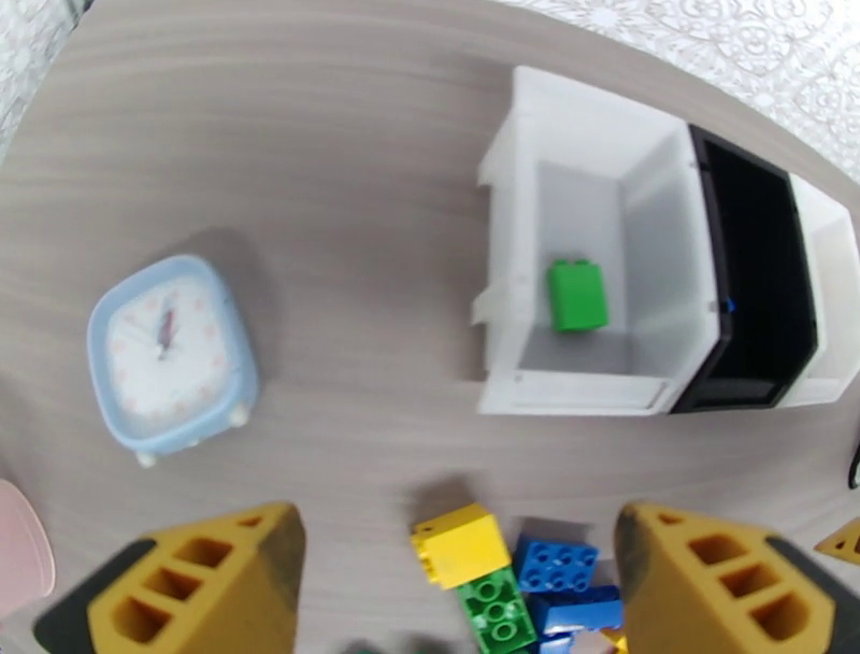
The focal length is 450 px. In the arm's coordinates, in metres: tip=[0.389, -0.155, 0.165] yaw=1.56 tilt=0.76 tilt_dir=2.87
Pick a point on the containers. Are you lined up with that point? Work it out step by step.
Containers: pixel (586, 392)
Where the gripper would land if lowered vertically: (386, 469)
Error right in the picture: about 0.099 m
Error up in the picture: about 0.041 m
Picture right, in the arm's axes = (cos(yaw), sin(yaw)) = (cos(1.56), sin(1.56)) = (0.011, 1.000)
Picture up, in the arm's axes = (-sin(yaw), cos(yaw)) = (-1.000, 0.011)
Move = error right * picture right + error up * picture up = 0.099 * (0.011, 1.000) + 0.041 * (-1.000, 0.011) = (-0.040, 0.099) m
Goal = tip + move = (0.389, -0.155) + (-0.040, 0.099) = (0.349, -0.056) m
Distance to move = sqrt((-0.040)^2 + 0.099^2) = 0.107 m
Lined up (within 0.02 m)? 0.107 >= 0.02, so no
